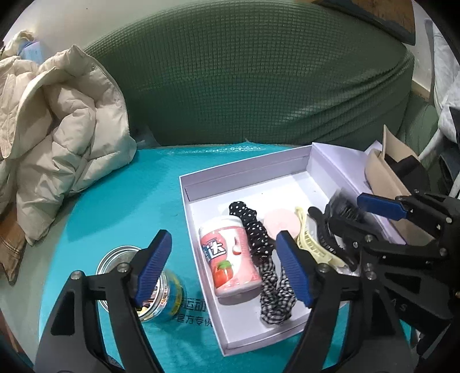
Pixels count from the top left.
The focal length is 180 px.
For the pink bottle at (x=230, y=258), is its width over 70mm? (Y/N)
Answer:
N.
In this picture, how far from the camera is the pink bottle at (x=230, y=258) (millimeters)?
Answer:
Its depth is about 160mm.
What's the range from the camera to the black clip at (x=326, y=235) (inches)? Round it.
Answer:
Somewhere near 8in.
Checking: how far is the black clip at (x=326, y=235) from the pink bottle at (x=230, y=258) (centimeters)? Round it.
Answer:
About 13cm, straight-line.
